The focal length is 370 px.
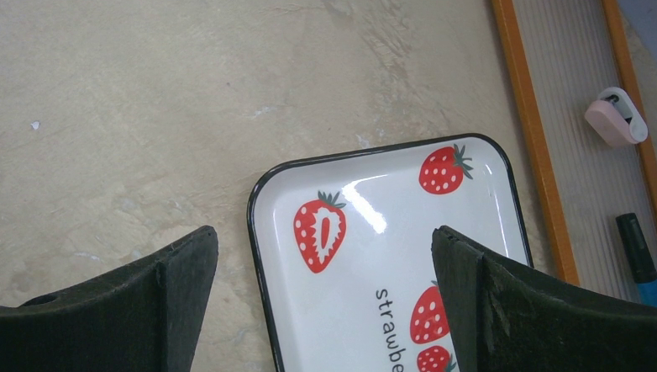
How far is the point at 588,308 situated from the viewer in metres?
0.065

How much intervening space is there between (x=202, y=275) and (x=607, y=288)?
17.54 inches

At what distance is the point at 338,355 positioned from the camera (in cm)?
29.9

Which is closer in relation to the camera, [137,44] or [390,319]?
[137,44]

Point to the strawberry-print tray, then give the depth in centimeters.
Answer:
[369,266], 31.8 centimeters

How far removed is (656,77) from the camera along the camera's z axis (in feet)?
1.560

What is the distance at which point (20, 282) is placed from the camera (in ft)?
0.790

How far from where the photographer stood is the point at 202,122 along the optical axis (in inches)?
11.51

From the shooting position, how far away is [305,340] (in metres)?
0.292

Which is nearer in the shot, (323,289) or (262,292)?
(262,292)

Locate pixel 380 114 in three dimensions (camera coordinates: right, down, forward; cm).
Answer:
(4.8, -6.7, 34.4)

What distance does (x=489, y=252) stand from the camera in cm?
11.1

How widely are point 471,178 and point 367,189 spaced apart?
0.114 m

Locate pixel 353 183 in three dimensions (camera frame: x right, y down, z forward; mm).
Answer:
(22, -2, 322)

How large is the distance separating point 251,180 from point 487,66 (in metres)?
0.282

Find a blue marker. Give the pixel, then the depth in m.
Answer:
(638, 257), 0.386 m

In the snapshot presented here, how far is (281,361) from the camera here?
0.272 metres

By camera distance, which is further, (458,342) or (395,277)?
(395,277)

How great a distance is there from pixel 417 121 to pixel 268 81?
14.7 cm
